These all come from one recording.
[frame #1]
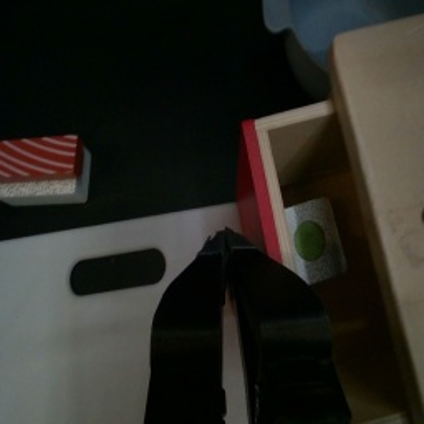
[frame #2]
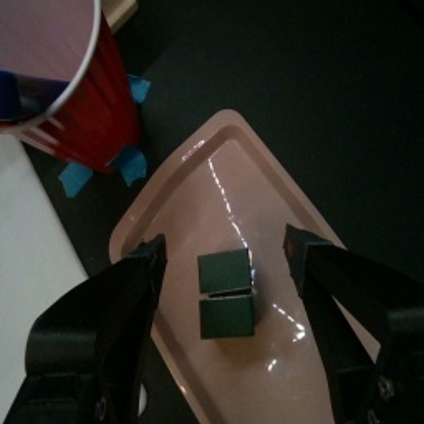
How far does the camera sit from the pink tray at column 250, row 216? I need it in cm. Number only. 22.9
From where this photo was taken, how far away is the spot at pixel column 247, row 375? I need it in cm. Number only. 20.4
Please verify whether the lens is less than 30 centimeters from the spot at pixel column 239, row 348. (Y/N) Y
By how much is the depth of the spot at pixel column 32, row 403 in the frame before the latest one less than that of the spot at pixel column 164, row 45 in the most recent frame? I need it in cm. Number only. 7.6
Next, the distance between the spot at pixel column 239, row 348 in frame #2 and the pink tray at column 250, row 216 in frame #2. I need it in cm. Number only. 8.3
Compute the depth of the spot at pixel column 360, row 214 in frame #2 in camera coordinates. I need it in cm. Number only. 21.9
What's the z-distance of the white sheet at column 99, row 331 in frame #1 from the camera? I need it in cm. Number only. 20.6
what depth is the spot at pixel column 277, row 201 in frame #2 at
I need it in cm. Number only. 22.8
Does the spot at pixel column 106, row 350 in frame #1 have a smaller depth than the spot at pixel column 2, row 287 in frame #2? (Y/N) Y
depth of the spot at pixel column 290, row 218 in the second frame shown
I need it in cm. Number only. 22.4
